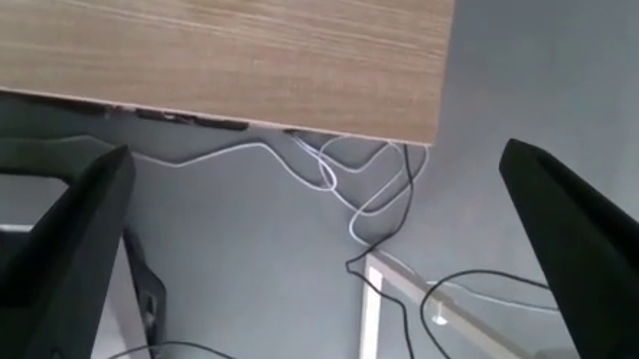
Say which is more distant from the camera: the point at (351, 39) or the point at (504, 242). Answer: the point at (504, 242)
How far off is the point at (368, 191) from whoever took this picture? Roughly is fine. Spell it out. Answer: one hundred seventeen centimetres
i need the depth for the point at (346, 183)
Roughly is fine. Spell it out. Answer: one hundred sixteen centimetres
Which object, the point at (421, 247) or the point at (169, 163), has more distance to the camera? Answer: the point at (421, 247)
